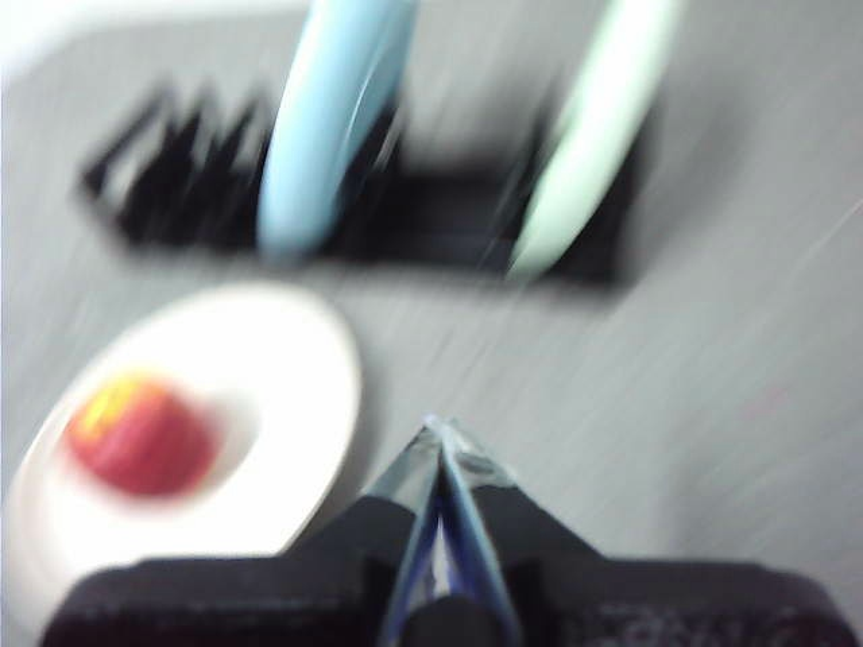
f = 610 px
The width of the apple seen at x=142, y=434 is 7 cm.
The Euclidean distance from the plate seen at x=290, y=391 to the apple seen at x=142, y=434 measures 9 cm.
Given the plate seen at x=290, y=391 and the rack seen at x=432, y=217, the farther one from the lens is the rack.
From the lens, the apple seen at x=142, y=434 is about 31 cm away.
